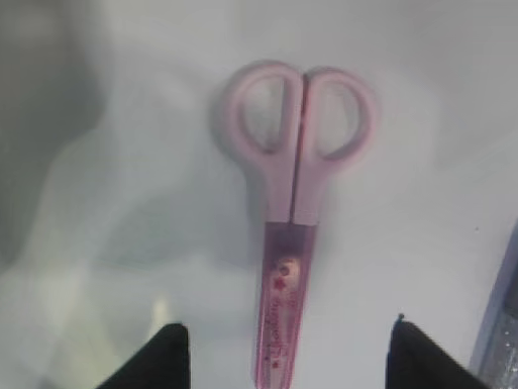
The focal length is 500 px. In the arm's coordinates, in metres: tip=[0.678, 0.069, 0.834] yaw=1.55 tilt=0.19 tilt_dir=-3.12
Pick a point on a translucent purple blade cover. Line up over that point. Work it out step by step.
Translucent purple blade cover: pixel (289, 274)
Going straight down, the gripper lands at: (287, 281)
Offset right in the image ~ 0.001 m
Offset up in the image ~ 0.002 m
Image right, in the arm's axes = (cos(yaw), sin(yaw)) = (cos(1.55), sin(1.55)) = (0.021, 1.000)
Image up, in the arm's axes = (-sin(yaw), cos(yaw)) = (-1.000, 0.021)
Move = offset right * image right + offset up * image up = 0.001 * (0.021, 1.000) + 0.002 * (-1.000, 0.021) = (-0.002, 0.001) m
New position = tip + move = (0.678, 0.069) + (-0.002, 0.001) = (0.676, 0.070) m
Distance to move = sqrt((-0.002)**2 + 0.001**2) = 0.002 m
Already lined up (within 0.02 m)? 0.002 < 0.02, so yes
